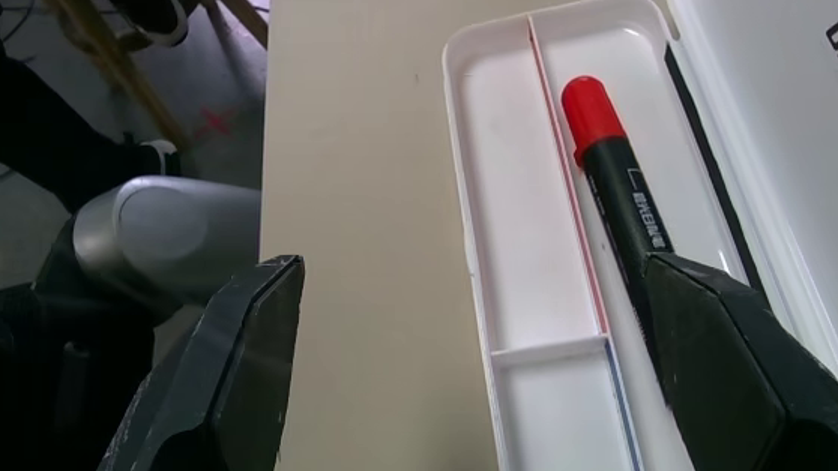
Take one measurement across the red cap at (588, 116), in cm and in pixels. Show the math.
Physical span ≈ 1.6 cm
Edges: (569, 125), (612, 105)
Span in pixels = sqrt((612 - 569)^2 + (125 - 105)^2) = 47 px
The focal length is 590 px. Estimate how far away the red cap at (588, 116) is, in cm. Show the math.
Distance from the camera = focal length * physical span / span in pixels = 590 * 1.6 / 47 = 20.1 cm
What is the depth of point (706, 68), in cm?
20.8
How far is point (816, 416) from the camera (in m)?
0.074
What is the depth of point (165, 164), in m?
1.192
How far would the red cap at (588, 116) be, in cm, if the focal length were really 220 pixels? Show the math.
Distance from the camera = focal length * physical span / span in pixels = 220 * 1.6 / 47 = 7.5 cm
